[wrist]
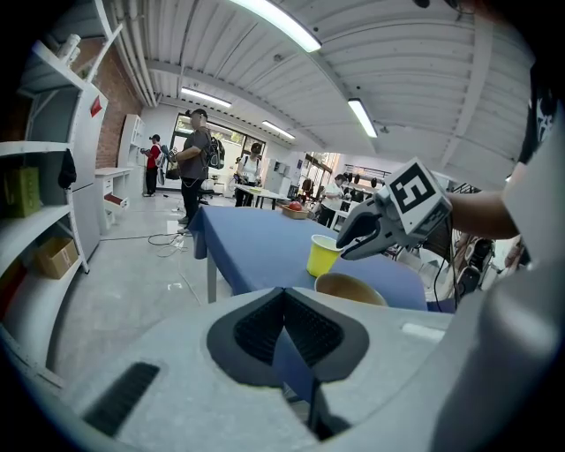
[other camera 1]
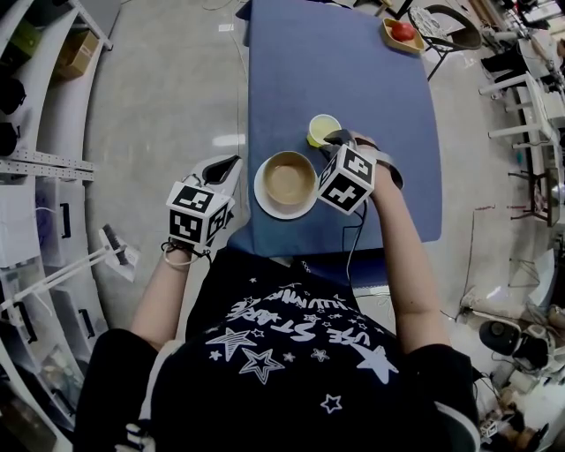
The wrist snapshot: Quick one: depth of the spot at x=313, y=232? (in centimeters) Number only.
60

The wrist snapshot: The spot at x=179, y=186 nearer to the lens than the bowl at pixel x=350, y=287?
no

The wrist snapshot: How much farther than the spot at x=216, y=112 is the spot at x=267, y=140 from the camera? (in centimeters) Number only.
147

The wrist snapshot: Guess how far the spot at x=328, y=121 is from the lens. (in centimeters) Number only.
289

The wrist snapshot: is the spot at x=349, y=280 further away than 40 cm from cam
no

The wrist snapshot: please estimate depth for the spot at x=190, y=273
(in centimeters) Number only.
110

